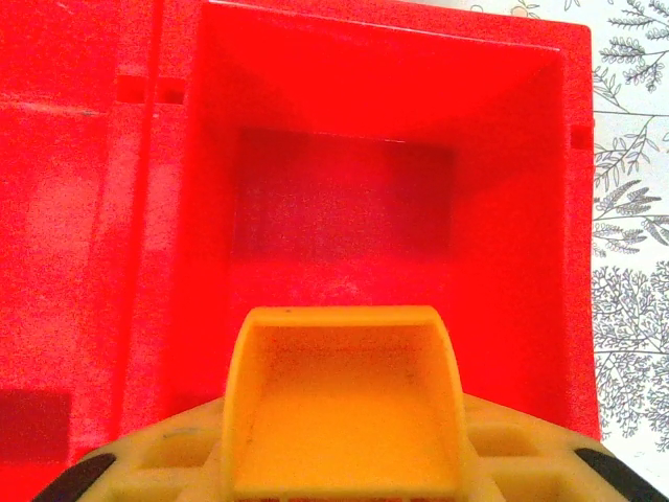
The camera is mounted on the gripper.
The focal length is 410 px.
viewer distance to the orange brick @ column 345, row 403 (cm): 7.0
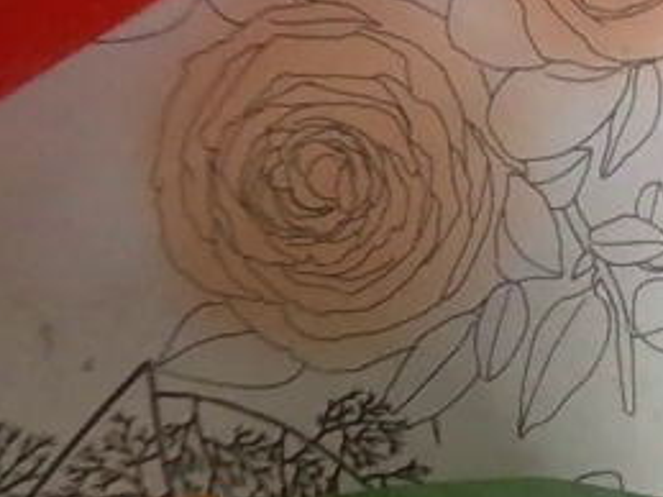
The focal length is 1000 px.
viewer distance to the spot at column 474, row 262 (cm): 11.2
